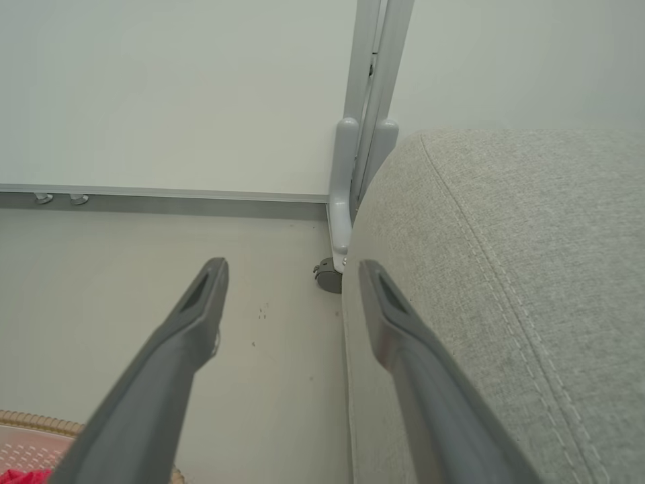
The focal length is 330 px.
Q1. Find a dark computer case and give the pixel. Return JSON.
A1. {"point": null}

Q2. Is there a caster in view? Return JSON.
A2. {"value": true}

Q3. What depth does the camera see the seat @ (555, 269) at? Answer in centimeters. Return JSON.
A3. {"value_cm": 17.4}

